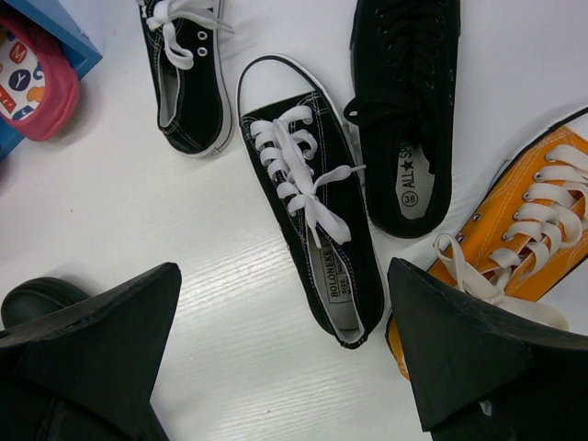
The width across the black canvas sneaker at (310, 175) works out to 71 millimetres.
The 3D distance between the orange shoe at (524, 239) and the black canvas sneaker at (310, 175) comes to 148 millimetres.
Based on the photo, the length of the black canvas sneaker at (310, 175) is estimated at 240 millimetres.
